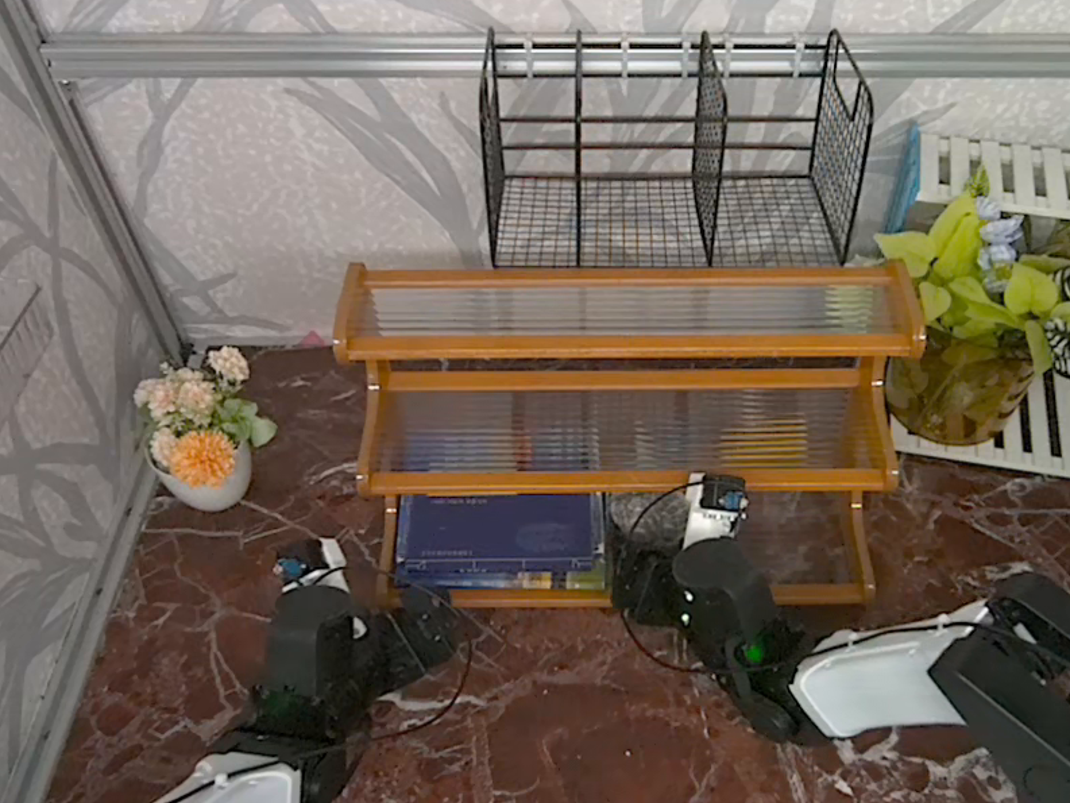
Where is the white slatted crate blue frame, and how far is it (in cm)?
(1059, 197), 98.7 cm
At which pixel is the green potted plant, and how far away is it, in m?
(970, 370), 1.073 m
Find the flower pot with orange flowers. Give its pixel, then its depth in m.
(201, 437), 0.997 m
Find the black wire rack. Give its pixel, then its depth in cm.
(601, 149), 107.1 cm
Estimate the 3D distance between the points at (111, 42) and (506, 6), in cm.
37.9
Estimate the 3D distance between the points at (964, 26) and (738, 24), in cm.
21.9
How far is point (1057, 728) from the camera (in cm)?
51.6
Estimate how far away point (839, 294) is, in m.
0.98
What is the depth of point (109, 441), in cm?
114.1
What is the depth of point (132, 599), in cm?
100.9
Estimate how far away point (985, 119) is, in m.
1.05
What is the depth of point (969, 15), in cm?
96.3
